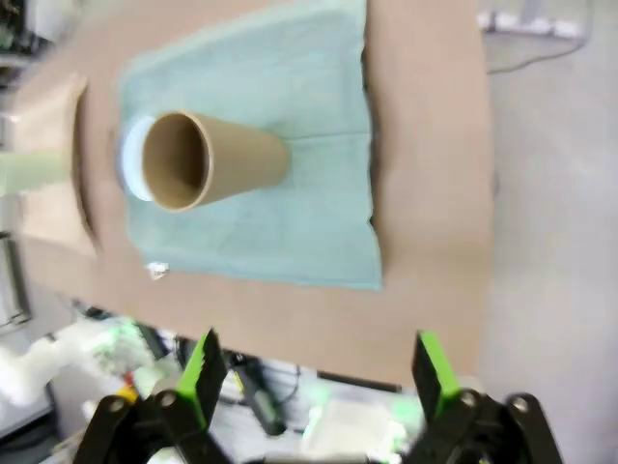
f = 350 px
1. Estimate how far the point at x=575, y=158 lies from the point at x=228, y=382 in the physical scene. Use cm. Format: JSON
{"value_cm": 100.9}
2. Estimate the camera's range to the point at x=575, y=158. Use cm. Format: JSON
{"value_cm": 70.0}
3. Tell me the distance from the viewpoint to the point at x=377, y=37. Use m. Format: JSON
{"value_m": 0.336}
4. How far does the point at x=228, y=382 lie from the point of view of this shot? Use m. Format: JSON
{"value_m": 0.732}
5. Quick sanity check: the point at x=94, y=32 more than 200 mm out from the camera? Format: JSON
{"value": true}
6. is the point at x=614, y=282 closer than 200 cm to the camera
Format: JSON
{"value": true}
